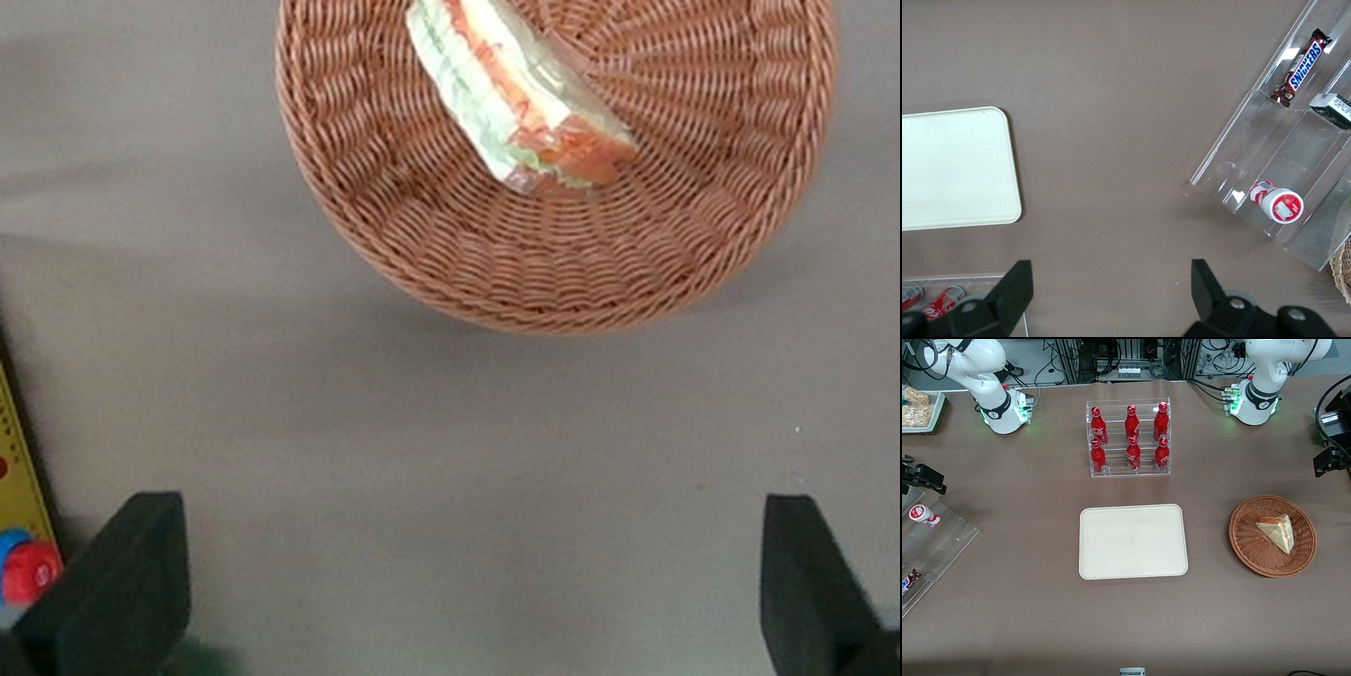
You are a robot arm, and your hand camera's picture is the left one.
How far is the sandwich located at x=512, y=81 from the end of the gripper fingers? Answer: approx 31.7 centimeters
